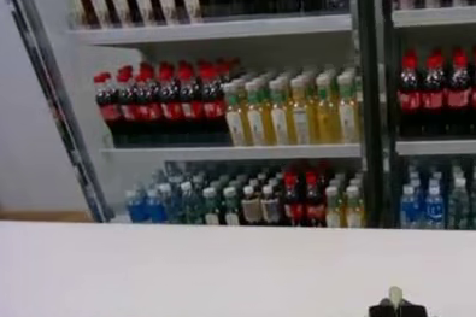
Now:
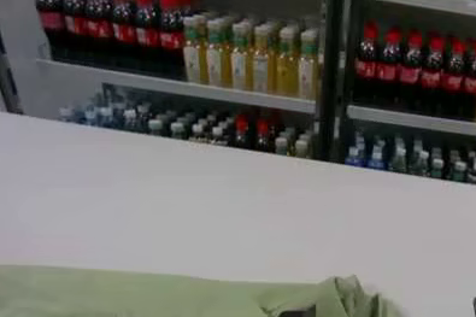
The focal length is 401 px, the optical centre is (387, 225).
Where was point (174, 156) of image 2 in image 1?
[197, 248]
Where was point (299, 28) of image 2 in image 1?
[336, 71]
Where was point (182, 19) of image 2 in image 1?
[222, 87]
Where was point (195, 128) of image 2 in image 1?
[247, 190]
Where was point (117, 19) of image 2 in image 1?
[164, 99]
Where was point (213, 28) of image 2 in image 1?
[252, 89]
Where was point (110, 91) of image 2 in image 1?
[170, 165]
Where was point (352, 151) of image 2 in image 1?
[407, 189]
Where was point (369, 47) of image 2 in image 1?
[410, 77]
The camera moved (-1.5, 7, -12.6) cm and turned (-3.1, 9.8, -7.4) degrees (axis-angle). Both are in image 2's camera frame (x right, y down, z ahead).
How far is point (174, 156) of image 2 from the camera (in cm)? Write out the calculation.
Same point in image 1: (197, 248)
Lens distortion: small
With the camera's turn undone = (197, 248) rotated by (3.1, -9.8, 7.4) degrees = (105, 196)
Shift in x = 105 - 174 = -69 px
Pixels from centre = 105 - 387 = -282 px
Depth = (focal length * move right - pixels from centre * move ahead) / shift = (401 * (-1.5) - (-282) * (-12.6)) / (-69) = (-601.5 - 3553.2) / (-69) = -4154.7 / (-69) = 60.2 cm
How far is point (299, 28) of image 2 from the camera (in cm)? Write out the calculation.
Same point in image 1: (336, 71)
Lens distortion: small
With the camera's turn undone = (336, 71) rotated by (3.1, -9.8, 7.4) degrees = (285, 30)
Shift in x = 285 - 299 = -14 px
Pixels from centre = 285 - 387 = -102 px
Depth = (focal length * move right - pixels from centre * move ahead) / shift = (401 * (-1.5) - (-102) * (-12.6)) / (-14) = (-601.5 - 1285.2) / (-14) = -1886.7 / (-14) = 134.8 cm
